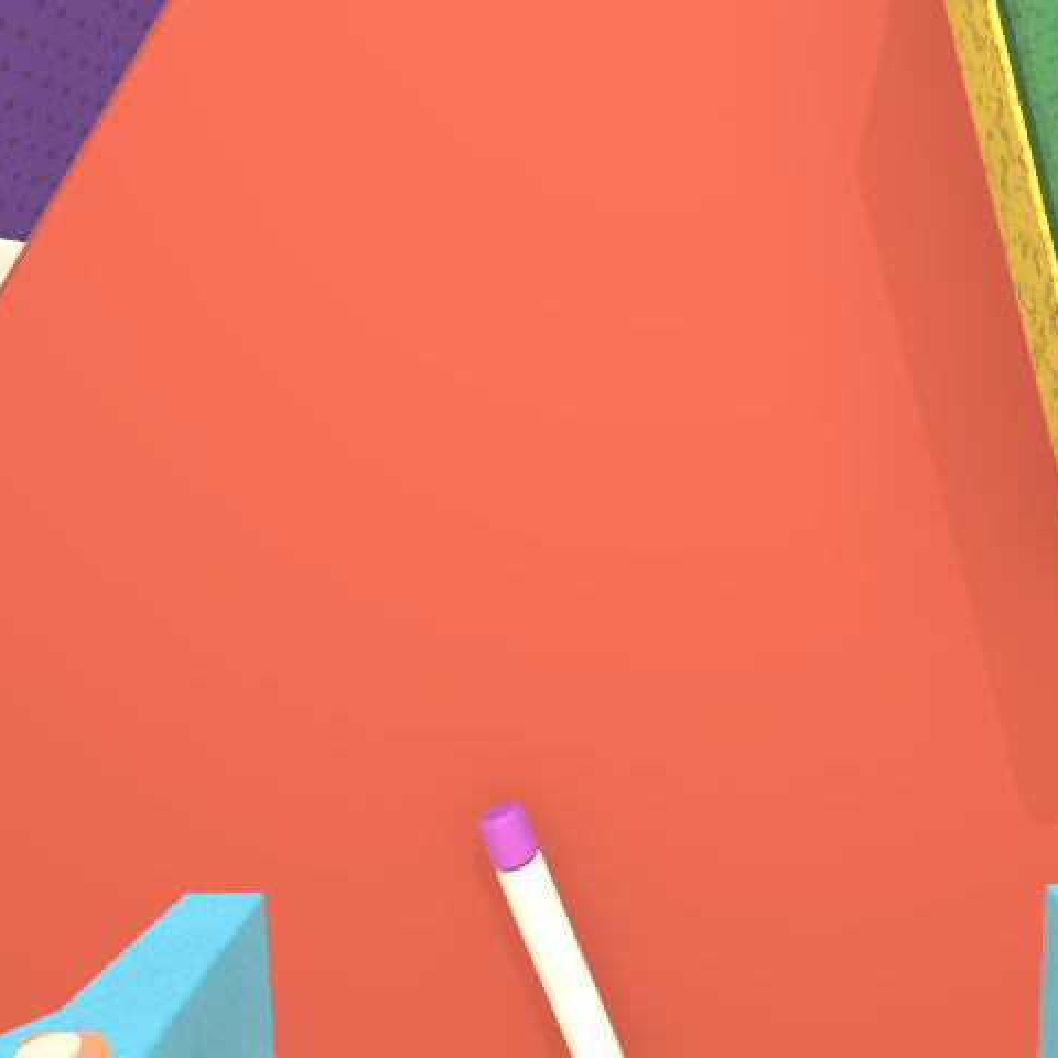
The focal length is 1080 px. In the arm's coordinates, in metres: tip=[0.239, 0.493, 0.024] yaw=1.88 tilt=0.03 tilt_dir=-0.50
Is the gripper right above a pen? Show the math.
Pen: pixel (547, 933)
Where the gripper would land: (663, 748)
Gap right in the picture ≈ -0.020 m
Gap up in the picture ≈ -0.029 m
Picture right, in the arm's axes = (cos(yaw), sin(yaw)) = (cos(1.88), sin(1.88)) = (-0.304, 0.953)
Picture up, in the arm's axes = (-sin(yaw), cos(yaw)) = (-0.953, -0.304)
Move = gap right × picture right + gap up × picture up = -0.020 × (-0.304, 0.953) + (-0.029) × (-0.953, -0.304) = (0.034, -0.010) m
Target = tip + move = (0.239, 0.493) + (0.034, -0.010) = (0.273, 0.483) m
Distance to move = √(0.034² + (-0.010)²) = 0.035 m
Lined up (within 0.02 m)? 0.035 ≥ 0.02, so no
